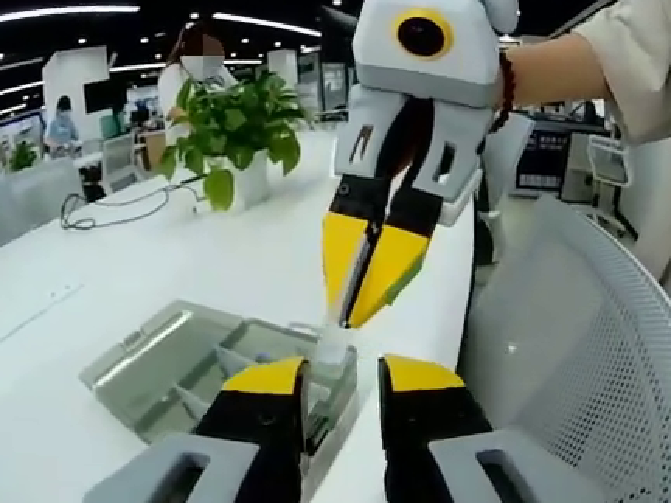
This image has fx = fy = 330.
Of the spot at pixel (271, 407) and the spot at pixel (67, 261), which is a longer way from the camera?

The spot at pixel (67, 261).

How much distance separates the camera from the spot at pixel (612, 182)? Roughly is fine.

Approximately 1.62 meters.

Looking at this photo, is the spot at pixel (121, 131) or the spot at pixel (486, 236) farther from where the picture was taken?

The spot at pixel (121, 131).

